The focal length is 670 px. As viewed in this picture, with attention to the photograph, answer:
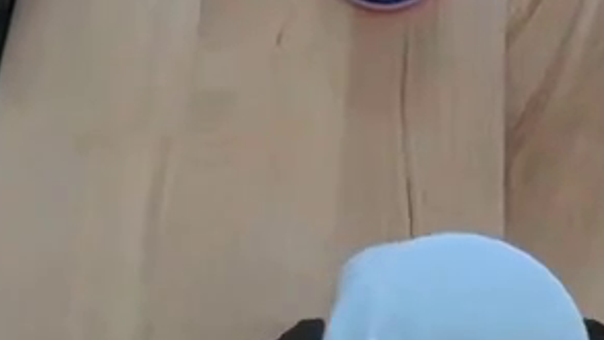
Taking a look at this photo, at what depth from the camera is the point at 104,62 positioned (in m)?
0.214

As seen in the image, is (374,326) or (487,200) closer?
(374,326)

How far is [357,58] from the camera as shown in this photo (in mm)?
203

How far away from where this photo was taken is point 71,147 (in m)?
0.205

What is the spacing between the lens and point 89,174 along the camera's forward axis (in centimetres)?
20.1

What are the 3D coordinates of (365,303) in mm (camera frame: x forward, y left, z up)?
(94, -9, -19)

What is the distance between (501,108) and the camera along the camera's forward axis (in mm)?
192

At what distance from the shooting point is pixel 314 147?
7.69 inches

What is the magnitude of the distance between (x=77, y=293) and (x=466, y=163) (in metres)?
0.113

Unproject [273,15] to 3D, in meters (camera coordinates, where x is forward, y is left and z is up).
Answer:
(0.212, 0.008, 0.047)

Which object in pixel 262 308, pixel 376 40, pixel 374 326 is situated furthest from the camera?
pixel 376 40

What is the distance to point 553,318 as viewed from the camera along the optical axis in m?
0.090

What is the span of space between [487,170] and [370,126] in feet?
0.118

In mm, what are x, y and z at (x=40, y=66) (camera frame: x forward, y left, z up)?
(216, 77, 30)

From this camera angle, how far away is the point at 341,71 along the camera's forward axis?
0.203m

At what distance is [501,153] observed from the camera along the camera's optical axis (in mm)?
187

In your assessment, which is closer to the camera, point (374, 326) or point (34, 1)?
point (374, 326)

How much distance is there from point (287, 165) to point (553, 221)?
0.251 feet

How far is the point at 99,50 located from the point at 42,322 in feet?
0.269

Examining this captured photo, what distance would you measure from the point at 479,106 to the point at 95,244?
0.115 m

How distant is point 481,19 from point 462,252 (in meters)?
0.126

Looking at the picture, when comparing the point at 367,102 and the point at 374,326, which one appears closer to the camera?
the point at 374,326

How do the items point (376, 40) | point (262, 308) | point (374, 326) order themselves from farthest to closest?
1. point (376, 40)
2. point (262, 308)
3. point (374, 326)
